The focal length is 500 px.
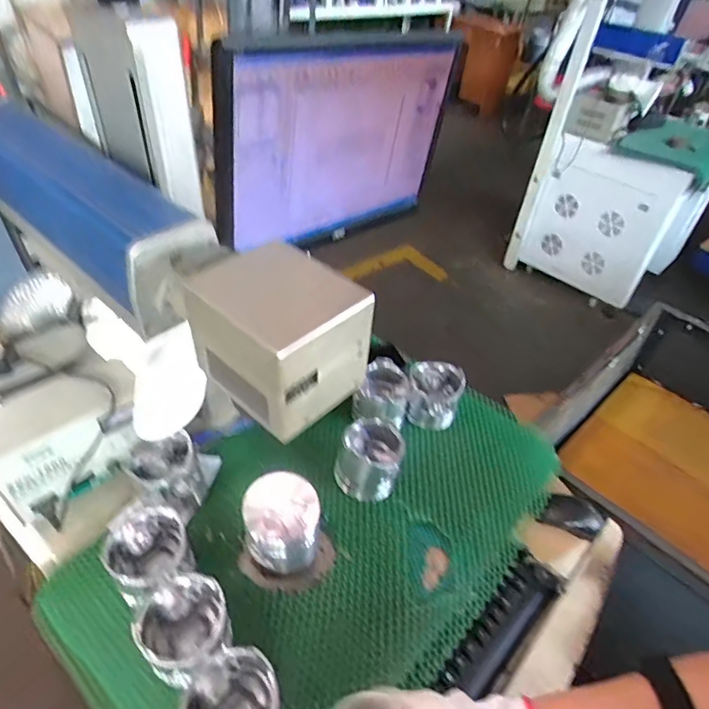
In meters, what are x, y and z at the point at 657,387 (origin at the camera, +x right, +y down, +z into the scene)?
(0.817, 0.088, 1.344)

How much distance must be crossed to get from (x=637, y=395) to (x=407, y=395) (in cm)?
87.5

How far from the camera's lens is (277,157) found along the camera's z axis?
0.65 m

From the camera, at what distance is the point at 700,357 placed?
1268mm

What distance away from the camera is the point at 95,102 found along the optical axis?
22.21 inches

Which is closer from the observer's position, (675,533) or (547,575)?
(547,575)

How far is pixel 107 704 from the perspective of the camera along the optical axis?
20.86 inches

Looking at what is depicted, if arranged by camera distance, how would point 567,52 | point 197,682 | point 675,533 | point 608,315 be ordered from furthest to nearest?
point 608,315
point 567,52
point 675,533
point 197,682

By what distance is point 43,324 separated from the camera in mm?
764

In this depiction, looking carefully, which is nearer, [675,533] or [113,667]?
[113,667]

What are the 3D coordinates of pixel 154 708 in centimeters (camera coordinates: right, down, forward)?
(-21.2, 37.6, 52.8)

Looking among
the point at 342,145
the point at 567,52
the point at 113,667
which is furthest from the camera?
the point at 567,52

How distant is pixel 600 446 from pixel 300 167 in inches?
37.93

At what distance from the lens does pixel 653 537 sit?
2.676 ft

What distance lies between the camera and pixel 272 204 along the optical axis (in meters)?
0.68

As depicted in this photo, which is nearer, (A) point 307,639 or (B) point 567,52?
(A) point 307,639

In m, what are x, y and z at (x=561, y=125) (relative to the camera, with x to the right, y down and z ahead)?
(0.917, -1.012, 2.201)

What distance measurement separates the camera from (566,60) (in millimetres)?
2104

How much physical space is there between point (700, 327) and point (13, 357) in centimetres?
145.1

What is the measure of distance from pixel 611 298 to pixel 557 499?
1971 mm

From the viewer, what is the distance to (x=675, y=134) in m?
1.91

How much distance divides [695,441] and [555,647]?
0.81 meters

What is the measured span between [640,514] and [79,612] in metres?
1.10
